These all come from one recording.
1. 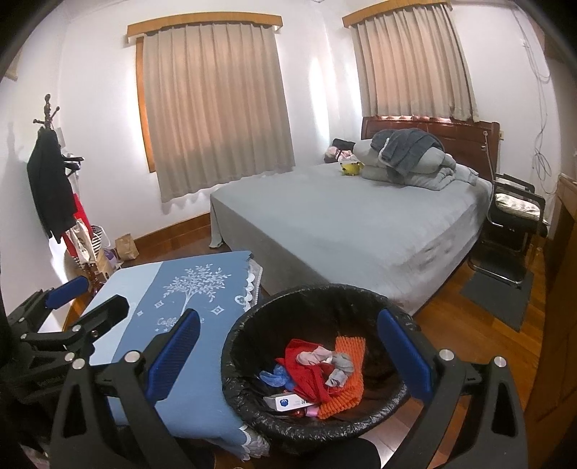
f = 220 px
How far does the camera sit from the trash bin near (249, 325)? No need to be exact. 414 millimetres
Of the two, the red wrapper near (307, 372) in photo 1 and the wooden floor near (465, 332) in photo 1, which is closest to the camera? The red wrapper
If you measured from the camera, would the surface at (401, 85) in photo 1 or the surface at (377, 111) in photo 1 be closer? The surface at (401, 85) in photo 1
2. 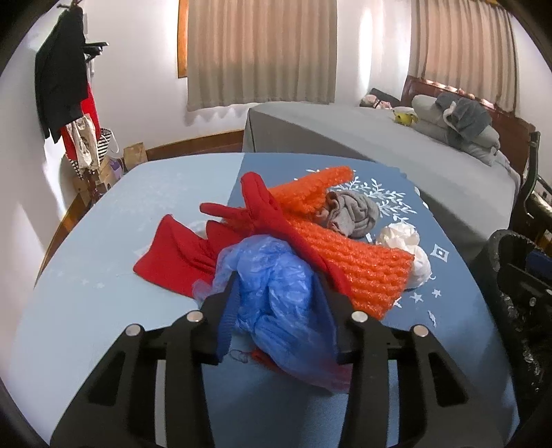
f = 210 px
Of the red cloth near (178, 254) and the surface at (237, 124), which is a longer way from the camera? The surface at (237, 124)
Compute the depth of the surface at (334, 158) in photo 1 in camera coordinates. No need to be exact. 2831 millimetres
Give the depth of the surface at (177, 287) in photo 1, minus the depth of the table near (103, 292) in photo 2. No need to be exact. 415 millimetres
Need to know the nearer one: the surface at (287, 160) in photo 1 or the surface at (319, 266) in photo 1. The surface at (319, 266) in photo 1
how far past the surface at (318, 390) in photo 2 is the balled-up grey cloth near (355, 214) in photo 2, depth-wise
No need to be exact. 95 millimetres
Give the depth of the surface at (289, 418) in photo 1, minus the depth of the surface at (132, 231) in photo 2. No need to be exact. 70 millimetres
